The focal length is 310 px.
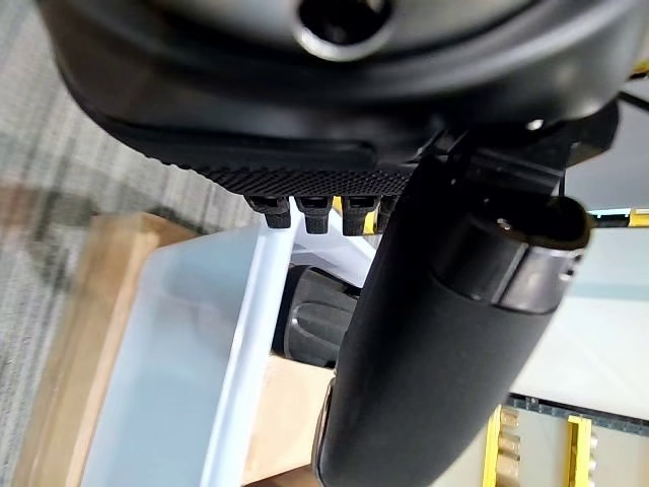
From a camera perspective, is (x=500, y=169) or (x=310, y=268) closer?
(x=500, y=169)

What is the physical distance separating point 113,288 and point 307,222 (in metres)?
0.389

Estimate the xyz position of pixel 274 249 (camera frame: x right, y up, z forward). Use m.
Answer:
(-0.058, 0.006, 0.272)

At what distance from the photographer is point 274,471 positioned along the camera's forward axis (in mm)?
384

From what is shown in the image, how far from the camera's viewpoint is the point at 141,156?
572mm

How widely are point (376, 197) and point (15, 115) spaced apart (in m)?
0.592

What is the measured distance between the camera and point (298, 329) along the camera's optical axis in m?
0.369

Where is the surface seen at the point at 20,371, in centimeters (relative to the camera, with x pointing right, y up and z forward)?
(-46.6, -17.0, 44.2)

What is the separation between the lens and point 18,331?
0.441 metres

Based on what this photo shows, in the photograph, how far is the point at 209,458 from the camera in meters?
0.246

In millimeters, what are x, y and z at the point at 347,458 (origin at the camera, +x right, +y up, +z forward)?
(2, -48, 73)

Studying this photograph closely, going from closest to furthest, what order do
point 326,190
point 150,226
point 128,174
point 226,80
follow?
point 226,80, point 326,190, point 150,226, point 128,174

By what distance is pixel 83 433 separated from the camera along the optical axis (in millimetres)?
379

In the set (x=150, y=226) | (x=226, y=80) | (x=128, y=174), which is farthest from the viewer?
(x=128, y=174)

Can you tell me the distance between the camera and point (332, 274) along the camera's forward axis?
1.387 feet

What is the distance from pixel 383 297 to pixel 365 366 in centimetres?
1.6

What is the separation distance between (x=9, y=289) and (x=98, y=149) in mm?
252

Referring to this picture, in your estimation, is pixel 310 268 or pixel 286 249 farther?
pixel 310 268

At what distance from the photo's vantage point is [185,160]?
0.226 ft

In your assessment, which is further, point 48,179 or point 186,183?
point 186,183

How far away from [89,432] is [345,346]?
1.588 ft

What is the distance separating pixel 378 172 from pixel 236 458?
0.858 feet

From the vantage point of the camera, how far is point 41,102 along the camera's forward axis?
0.453 meters
